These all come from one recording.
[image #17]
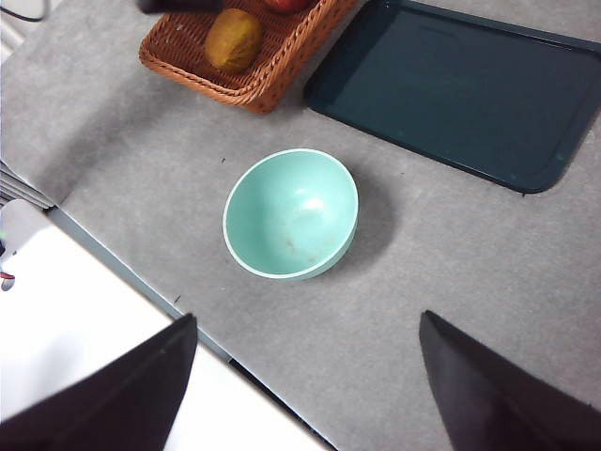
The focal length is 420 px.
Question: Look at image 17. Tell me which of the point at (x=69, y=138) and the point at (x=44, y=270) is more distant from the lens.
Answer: The point at (x=69, y=138)

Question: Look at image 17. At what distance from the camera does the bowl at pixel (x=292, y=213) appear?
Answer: Around 41.7 cm

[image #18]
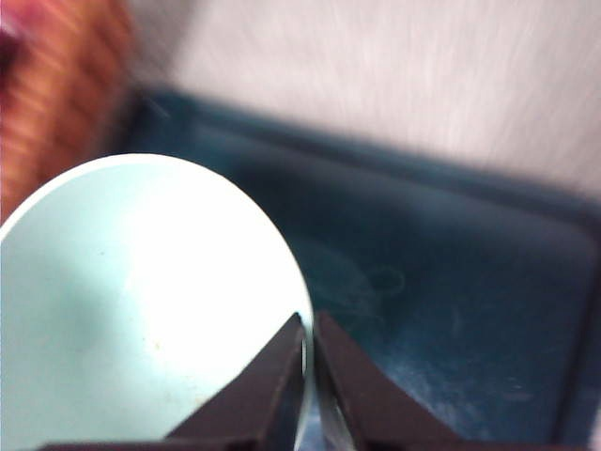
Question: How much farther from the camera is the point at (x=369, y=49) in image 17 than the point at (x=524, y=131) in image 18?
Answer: 26.8 cm

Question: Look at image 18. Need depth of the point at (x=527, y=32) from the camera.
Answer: Around 20.6 cm

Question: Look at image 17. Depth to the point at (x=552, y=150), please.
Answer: Around 36.1 cm

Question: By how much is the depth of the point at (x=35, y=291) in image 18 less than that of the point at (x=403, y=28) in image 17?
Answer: 30.7 cm

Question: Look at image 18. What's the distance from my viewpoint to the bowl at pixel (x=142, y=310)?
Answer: Around 17.8 cm

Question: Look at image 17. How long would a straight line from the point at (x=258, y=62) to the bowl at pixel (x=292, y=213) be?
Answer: Around 20.8 cm

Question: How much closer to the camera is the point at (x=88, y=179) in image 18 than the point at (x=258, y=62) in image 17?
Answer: 36.4 cm

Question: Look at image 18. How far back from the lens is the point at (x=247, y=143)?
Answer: Around 22.9 cm

